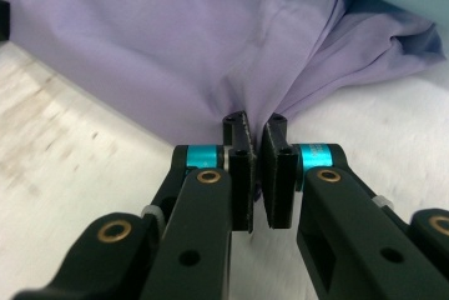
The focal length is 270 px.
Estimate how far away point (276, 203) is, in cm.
8.2
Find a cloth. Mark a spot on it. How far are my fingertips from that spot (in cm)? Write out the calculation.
Where the fingertips would meet: pixel (251, 165), depth ≈ 11.2 cm
Cloth: pixel (185, 63), depth ≈ 12.3 cm
Ahead = object depth − fingertip depth = 12.3 − 11.2 = 1.1 cm
Right of the fingertips ≈ -2.9 cm
Down from the fingertips ≈ -4.6 cm
Total distance = √(ahead² + right² + down²) = √(1.1² + (-2.9)² + (-4.6)²) = 5.5 cm
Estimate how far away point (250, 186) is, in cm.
7.9
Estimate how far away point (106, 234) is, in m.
0.056
